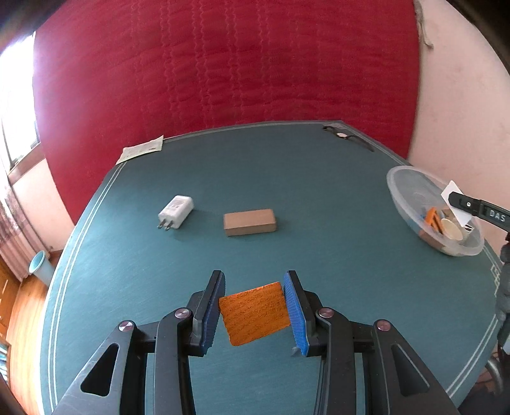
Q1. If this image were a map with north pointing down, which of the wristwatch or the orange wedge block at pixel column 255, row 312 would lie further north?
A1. The orange wedge block.

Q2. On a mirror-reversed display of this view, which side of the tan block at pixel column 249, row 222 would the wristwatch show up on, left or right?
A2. Left.

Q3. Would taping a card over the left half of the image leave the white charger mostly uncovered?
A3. No.

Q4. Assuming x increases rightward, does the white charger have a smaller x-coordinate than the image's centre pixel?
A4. Yes.

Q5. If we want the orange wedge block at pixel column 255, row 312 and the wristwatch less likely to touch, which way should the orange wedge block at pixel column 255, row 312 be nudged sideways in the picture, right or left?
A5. Left.

